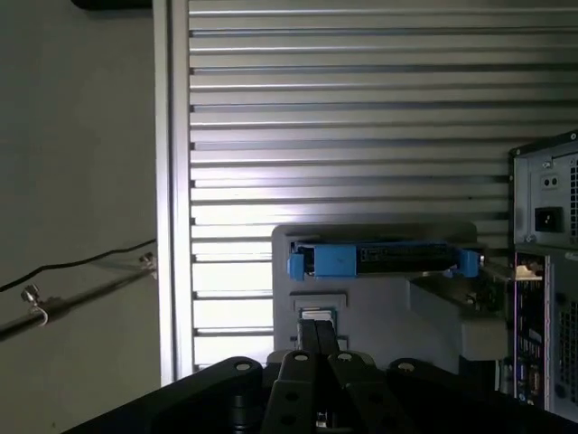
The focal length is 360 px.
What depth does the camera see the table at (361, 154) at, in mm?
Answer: 379 mm.
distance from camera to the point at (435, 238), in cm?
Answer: 37.6 cm.
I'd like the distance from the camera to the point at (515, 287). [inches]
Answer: 14.6 in.
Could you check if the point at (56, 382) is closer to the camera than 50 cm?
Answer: No.
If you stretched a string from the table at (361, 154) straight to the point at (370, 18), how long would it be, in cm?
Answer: 14.4 cm.
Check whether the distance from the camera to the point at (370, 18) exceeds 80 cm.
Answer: No.
